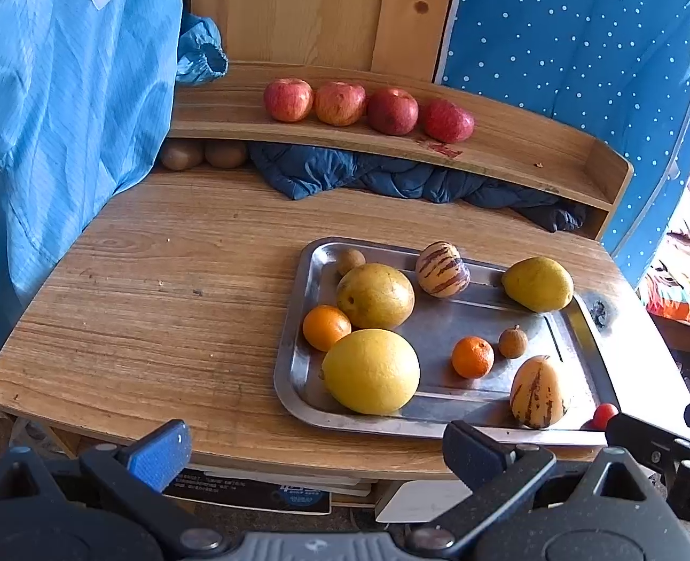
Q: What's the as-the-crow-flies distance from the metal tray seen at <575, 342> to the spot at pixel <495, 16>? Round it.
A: 43 cm
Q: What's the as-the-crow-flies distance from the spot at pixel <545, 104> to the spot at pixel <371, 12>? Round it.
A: 29 cm
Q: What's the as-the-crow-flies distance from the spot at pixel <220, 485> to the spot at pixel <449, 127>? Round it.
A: 49 cm
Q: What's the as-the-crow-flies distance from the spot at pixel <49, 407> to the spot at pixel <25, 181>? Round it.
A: 21 cm
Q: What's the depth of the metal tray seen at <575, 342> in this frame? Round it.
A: 35 cm
